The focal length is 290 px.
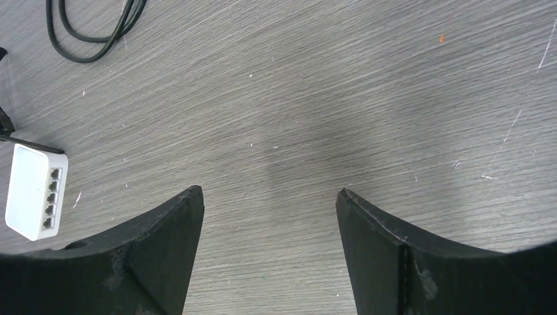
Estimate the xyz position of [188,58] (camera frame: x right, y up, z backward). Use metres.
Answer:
(-0.080, 0.095, -0.261)

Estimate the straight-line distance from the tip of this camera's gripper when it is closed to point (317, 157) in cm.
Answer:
7.6

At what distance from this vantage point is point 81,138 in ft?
1.057

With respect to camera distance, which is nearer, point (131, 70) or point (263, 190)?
point (263, 190)

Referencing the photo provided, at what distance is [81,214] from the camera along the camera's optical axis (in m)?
0.323

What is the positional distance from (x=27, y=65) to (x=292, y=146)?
0.380 metres

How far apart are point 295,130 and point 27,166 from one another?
12.68 inches

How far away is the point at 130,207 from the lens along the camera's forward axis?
0.957ft

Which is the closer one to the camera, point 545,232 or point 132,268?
point 132,268

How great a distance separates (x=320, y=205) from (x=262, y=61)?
0.124 metres

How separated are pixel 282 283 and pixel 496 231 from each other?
150mm

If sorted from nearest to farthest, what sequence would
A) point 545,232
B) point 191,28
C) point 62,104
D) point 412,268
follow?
point 412,268 < point 545,232 < point 191,28 < point 62,104

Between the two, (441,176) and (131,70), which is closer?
(441,176)

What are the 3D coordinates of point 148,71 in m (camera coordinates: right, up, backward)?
(-0.126, 0.089, -0.281)

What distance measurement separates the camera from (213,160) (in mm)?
250

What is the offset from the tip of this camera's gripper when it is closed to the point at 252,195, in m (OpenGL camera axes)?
(-0.016, -0.011, -0.086)

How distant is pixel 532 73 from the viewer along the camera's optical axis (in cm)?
16.3

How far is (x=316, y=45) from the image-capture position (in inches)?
8.41

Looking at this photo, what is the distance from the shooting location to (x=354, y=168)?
20.3cm

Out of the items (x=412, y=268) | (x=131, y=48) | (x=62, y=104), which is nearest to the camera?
(x=412, y=268)

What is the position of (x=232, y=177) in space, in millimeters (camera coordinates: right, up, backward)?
(-37, -14, -243)

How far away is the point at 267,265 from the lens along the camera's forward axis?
0.230 m

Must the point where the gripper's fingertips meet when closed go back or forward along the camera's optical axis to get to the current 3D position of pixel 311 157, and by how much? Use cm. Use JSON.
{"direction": "forward", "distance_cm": 6.6}

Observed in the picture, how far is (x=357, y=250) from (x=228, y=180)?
151mm

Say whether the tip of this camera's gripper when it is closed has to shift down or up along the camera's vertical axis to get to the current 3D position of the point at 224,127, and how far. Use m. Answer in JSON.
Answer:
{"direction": "up", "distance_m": 0.047}

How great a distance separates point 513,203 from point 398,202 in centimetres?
6.3

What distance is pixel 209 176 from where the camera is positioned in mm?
252
